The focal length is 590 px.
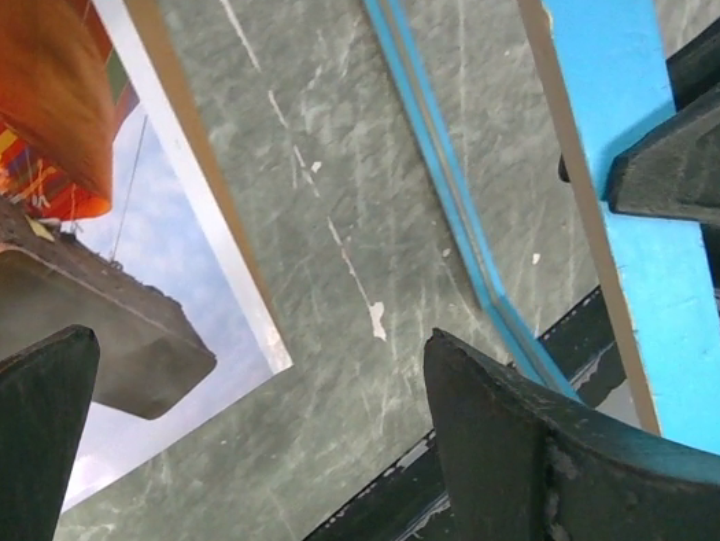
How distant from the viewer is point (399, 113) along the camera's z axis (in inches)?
18.06

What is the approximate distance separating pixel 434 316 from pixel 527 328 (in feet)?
0.311

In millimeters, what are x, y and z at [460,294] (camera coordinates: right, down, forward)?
(84, 20, 523)

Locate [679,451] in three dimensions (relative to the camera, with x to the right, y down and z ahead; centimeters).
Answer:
(4.2, 2.4, 8.4)

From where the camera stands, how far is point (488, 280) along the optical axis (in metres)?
0.514

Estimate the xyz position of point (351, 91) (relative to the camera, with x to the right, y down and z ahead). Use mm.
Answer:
(-7, -130, 432)

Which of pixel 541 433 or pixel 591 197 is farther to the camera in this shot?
pixel 591 197

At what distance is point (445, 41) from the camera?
1.548 feet

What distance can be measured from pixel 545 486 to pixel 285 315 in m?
0.355

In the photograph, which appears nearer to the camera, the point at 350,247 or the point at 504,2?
the point at 350,247

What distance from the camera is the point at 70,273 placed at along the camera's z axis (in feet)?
1.108

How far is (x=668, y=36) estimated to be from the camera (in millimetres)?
620

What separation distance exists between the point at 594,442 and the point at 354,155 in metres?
0.377

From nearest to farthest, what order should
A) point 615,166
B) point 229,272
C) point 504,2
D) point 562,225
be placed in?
point 615,166 → point 229,272 → point 504,2 → point 562,225

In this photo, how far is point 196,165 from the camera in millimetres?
370

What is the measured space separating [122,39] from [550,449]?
1.114ft

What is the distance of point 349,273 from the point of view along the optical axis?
456 millimetres

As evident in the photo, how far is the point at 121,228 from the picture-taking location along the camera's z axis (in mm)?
351

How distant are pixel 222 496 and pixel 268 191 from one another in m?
0.225

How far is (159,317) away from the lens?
14.68 inches

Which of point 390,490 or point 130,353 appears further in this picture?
point 390,490

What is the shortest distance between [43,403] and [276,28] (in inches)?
13.40

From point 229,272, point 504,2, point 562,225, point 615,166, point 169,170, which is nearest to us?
point 615,166
